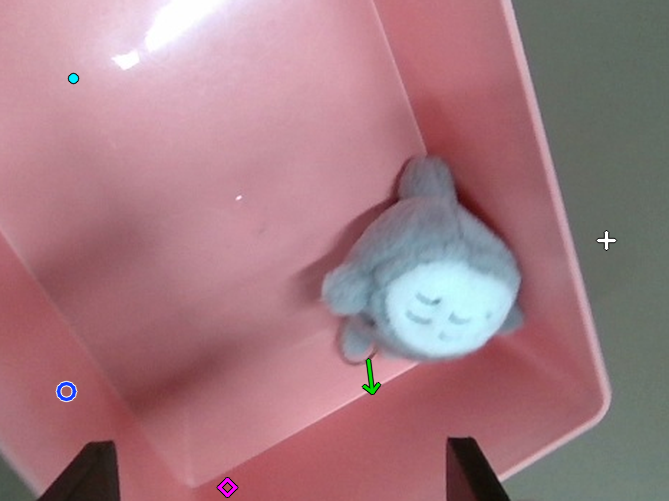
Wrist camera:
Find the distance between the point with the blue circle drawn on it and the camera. about 25.7 cm
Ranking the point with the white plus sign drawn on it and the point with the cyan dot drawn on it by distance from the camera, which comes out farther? the point with the white plus sign drawn on it
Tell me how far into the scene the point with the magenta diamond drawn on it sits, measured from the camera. about 33.3 cm
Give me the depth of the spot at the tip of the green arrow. about 35.7 cm
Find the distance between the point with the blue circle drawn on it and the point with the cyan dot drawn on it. about 14.7 cm
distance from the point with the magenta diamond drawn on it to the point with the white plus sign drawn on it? about 29.5 cm
